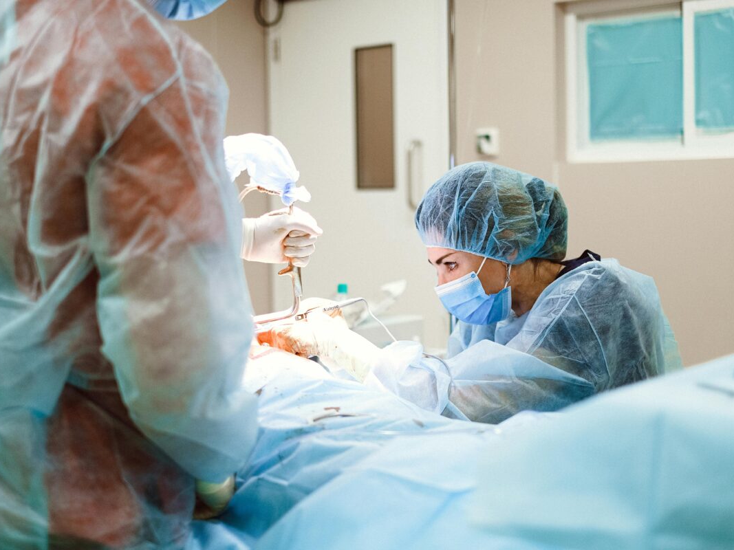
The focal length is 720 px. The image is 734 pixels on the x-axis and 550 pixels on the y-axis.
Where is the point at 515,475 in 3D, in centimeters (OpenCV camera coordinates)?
(15, 20, 70)

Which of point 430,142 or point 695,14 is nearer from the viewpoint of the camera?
point 695,14

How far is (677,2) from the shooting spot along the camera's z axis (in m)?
2.96

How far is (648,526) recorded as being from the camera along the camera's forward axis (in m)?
0.64

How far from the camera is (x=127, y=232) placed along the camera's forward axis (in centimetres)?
79

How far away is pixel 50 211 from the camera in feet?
2.71

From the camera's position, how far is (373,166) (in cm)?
369

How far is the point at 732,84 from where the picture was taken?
2.93 meters

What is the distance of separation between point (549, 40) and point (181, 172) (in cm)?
269

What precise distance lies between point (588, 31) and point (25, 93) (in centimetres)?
286

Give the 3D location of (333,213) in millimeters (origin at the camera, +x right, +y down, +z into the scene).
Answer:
(-179, -327, 3819)

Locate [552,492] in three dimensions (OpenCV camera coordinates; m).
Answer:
(0.18, 0.21, 0.68)

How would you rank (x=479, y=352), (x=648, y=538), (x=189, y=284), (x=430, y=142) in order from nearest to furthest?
(x=648, y=538), (x=189, y=284), (x=479, y=352), (x=430, y=142)

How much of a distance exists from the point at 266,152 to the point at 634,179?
1.98 metres

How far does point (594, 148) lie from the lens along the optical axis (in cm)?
322

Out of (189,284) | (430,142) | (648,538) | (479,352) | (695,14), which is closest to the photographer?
(648,538)

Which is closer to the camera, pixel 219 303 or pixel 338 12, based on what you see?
pixel 219 303

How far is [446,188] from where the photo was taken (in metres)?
1.76

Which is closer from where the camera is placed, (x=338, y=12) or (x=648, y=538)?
(x=648, y=538)

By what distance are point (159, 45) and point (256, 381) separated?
2.41ft

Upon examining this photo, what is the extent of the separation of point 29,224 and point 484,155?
272cm

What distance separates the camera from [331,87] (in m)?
3.75

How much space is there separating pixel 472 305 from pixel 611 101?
1.80 m
